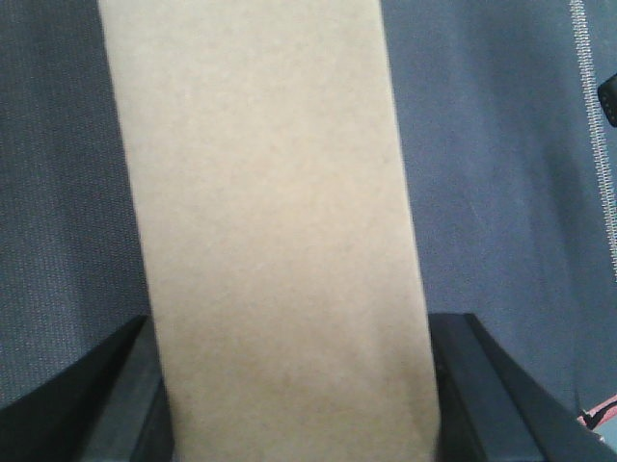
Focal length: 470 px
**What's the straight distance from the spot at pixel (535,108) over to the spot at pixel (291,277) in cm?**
48.5 centimetres

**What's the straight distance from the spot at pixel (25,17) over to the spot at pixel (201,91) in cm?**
24.1 centimetres

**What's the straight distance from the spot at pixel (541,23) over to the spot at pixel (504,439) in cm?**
54.4 centimetres

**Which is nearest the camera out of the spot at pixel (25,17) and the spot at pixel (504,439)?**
the spot at pixel (504,439)

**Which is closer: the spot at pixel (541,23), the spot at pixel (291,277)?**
the spot at pixel (291,277)

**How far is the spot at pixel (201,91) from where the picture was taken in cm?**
8.2 centimetres

